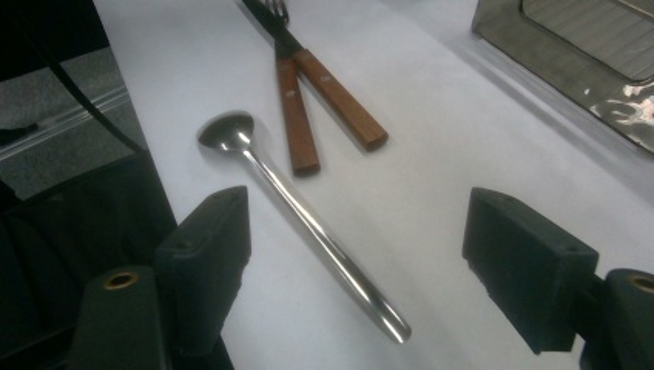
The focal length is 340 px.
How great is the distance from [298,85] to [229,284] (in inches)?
6.96

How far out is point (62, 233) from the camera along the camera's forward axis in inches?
10.08

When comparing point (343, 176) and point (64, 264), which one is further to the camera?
point (64, 264)

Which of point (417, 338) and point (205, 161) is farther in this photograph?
point (205, 161)

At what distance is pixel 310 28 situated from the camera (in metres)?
0.272

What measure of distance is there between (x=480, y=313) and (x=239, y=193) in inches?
5.02

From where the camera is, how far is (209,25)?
28.5 cm

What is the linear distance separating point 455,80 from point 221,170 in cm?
16.7

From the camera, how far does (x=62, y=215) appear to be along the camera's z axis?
0.270 meters

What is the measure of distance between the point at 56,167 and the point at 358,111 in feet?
3.922

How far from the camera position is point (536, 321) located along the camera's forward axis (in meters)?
0.072

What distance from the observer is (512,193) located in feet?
0.604

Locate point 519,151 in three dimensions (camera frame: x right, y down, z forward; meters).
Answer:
(0.113, -0.020, 0.197)

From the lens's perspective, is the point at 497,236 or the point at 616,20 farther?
the point at 616,20

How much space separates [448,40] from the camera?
24.9cm

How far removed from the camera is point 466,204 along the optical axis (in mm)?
183

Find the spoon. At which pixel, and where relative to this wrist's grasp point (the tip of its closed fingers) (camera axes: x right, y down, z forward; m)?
(301,208), offset (-0.023, 0.007, 0.078)

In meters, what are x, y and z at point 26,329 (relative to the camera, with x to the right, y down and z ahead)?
(-0.177, 0.085, 0.197)
